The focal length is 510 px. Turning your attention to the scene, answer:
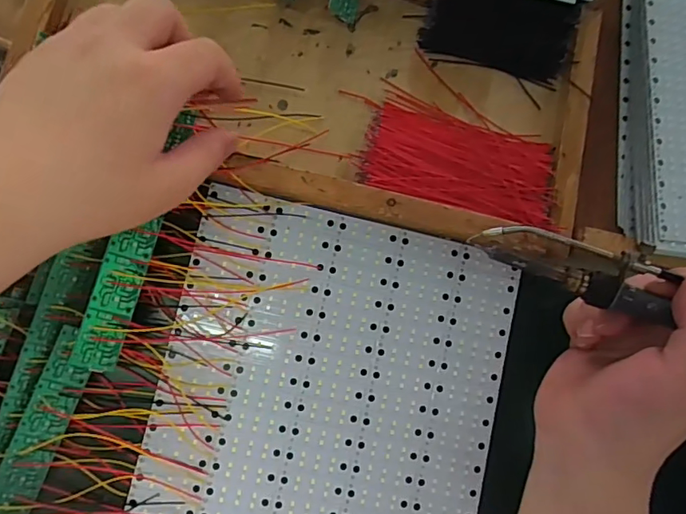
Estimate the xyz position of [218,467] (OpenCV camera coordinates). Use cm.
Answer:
(-8.2, 13.9, 33.9)

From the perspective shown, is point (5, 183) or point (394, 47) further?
point (394, 47)

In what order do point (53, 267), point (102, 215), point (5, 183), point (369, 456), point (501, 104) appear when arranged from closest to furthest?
point (5, 183), point (102, 215), point (53, 267), point (369, 456), point (501, 104)

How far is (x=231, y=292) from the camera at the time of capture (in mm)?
350

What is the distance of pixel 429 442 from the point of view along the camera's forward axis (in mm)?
354

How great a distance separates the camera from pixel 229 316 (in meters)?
0.348

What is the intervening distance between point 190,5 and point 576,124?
11.39 inches

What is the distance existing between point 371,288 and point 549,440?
144mm

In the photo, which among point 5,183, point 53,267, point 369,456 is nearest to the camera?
point 5,183

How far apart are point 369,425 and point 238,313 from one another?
118 mm

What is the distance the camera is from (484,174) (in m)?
0.360

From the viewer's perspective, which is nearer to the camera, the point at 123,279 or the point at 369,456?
the point at 123,279

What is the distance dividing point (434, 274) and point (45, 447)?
273 mm

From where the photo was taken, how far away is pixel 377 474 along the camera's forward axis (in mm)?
349

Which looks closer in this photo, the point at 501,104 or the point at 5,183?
the point at 5,183

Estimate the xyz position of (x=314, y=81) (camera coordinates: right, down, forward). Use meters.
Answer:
(-0.021, -0.127, 0.373)

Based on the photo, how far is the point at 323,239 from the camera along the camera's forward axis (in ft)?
1.179

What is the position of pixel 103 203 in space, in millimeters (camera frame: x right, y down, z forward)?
(-112, -25, 239)

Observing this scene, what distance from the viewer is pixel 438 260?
0.366 meters

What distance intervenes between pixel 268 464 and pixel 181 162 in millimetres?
206

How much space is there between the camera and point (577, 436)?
0.922 feet

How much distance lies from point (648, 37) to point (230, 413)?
0.399 meters

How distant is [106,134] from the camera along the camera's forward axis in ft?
0.759
